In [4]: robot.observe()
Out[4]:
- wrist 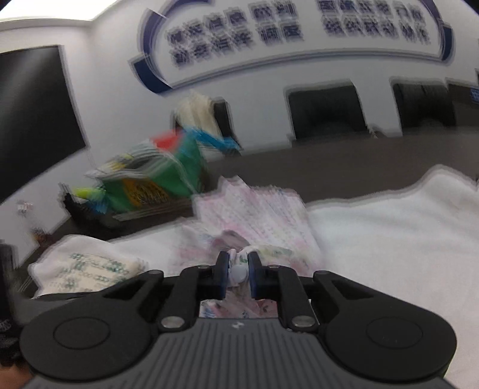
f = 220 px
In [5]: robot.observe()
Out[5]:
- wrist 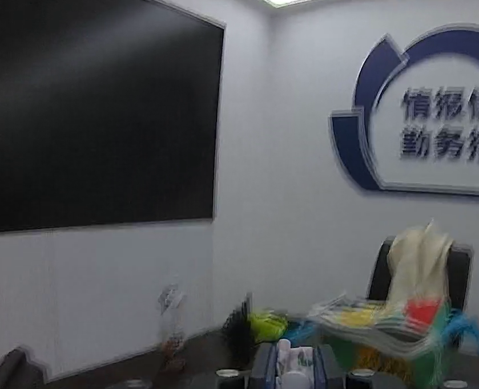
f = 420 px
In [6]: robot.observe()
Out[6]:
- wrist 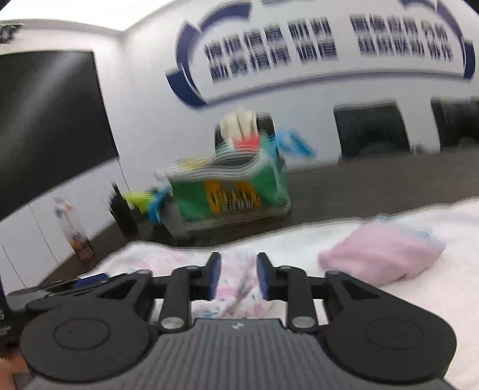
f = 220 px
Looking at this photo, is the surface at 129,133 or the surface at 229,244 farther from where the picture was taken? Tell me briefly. The surface at 129,133 is the more distant one.
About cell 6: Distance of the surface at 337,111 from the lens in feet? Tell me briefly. Roughly 4.1 feet from the viewpoint.
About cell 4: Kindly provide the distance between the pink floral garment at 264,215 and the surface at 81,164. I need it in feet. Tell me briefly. roughly 7.9 feet
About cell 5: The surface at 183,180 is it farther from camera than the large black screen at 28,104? Yes.
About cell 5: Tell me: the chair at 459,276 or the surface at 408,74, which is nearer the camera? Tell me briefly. Closer: the chair at 459,276
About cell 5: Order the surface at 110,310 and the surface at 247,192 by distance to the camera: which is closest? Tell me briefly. That would be the surface at 110,310.
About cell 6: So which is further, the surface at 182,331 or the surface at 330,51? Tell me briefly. It's the surface at 330,51.
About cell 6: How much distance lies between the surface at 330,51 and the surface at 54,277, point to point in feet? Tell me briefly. I get 8.5 feet.
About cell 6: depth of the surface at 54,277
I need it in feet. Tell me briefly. Close to 1.5 feet.
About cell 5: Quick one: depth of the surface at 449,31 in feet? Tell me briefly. It's 7.9 feet away.
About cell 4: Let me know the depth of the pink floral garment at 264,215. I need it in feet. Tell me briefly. About 1.0 feet from the camera.
